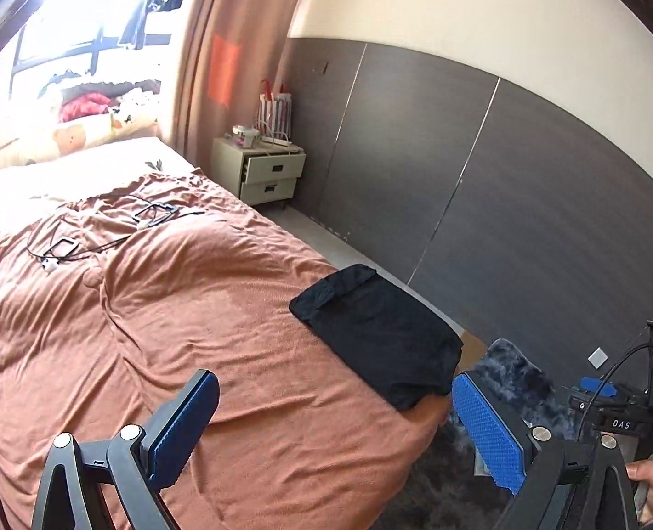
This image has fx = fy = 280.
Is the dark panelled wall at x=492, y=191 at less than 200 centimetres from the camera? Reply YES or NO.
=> YES.
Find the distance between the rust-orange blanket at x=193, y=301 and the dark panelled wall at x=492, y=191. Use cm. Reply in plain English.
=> I get 111.3 centimetres.
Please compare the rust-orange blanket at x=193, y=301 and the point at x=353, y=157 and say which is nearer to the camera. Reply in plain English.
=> The rust-orange blanket at x=193, y=301 is in front.
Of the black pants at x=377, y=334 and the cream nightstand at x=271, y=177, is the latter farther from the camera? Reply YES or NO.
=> YES.
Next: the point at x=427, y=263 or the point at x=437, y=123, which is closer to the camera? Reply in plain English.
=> The point at x=437, y=123, I think.
